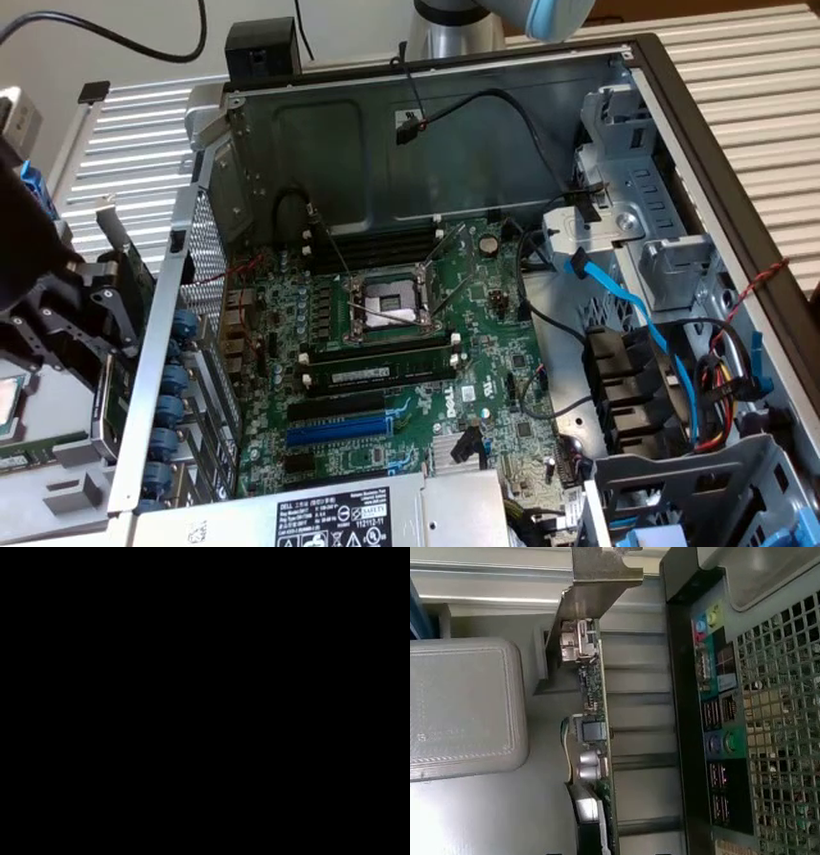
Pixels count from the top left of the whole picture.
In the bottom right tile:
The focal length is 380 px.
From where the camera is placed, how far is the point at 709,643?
218mm

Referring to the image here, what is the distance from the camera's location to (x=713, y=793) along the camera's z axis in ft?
0.71

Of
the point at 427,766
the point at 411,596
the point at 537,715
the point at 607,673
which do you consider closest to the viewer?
the point at 427,766

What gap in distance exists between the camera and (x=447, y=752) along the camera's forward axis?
7.2 cm

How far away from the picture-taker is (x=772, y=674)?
17.1 centimetres

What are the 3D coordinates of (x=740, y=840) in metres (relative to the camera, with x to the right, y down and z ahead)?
(0.063, 0.070, 0.191)

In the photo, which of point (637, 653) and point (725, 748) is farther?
point (637, 653)

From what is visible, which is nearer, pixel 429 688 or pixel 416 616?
pixel 429 688

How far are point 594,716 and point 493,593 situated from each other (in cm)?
12.8

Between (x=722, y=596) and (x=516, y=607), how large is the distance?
119 mm

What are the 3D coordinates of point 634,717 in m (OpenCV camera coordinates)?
(0.012, 0.010, 0.236)

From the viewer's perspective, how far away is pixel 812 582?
151 millimetres

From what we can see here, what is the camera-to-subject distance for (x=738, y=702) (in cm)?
19.4

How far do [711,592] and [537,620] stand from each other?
101 millimetres

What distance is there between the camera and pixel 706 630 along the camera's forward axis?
8.70 inches

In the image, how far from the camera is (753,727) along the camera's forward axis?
183 mm

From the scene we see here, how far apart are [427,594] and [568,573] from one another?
0.285ft
